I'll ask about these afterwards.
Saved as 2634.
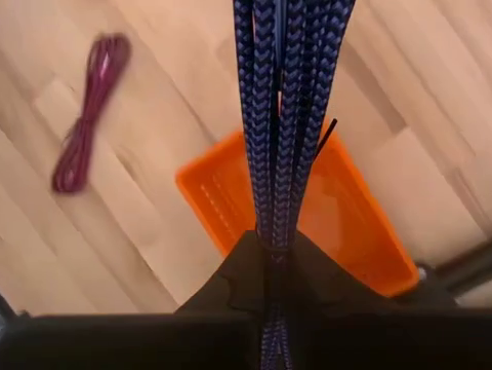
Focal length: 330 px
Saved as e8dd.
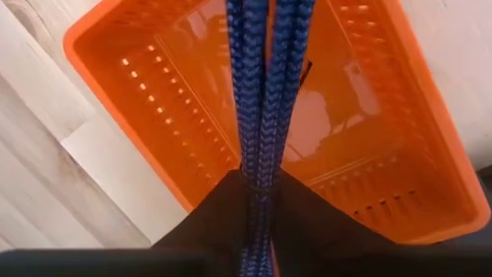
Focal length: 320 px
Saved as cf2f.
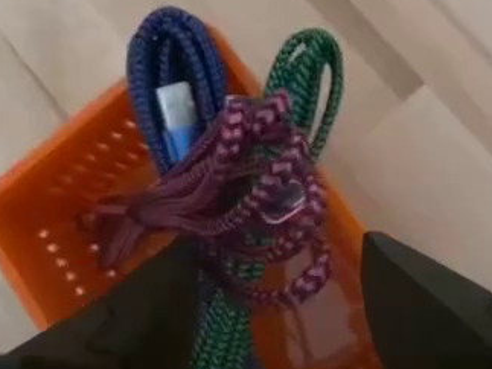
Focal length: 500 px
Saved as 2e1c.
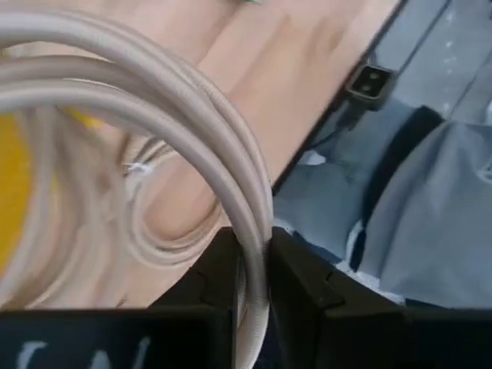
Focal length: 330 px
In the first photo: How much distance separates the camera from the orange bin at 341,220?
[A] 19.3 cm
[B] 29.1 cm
B
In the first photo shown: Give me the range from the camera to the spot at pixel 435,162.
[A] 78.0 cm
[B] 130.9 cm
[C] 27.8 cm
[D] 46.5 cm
C
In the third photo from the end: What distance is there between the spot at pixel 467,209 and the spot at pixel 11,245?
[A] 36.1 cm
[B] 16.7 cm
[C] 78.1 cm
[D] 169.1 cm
A
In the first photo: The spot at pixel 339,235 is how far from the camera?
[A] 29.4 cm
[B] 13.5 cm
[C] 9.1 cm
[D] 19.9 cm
A
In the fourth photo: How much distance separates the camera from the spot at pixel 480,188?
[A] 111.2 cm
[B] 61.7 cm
B
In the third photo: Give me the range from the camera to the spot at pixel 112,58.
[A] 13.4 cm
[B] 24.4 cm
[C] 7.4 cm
B
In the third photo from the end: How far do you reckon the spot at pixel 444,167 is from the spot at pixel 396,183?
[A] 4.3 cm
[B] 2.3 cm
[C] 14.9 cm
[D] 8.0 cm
A
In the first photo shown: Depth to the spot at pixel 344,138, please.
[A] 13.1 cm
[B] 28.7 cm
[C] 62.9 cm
B
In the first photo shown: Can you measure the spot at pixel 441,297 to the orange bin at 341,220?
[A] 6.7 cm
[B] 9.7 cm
B
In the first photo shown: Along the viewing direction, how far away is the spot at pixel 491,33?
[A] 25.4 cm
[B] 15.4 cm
A
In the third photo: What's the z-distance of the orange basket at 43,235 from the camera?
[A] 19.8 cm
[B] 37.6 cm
A
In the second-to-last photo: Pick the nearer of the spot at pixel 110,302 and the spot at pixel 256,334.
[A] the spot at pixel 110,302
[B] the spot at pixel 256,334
A
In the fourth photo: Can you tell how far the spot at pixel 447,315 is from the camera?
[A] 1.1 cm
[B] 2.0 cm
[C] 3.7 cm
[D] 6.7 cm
C
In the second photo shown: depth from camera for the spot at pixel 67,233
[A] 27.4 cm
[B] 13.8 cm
A
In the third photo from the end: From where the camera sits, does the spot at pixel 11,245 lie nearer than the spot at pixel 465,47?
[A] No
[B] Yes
A
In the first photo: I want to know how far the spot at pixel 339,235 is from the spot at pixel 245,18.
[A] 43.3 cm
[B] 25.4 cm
B
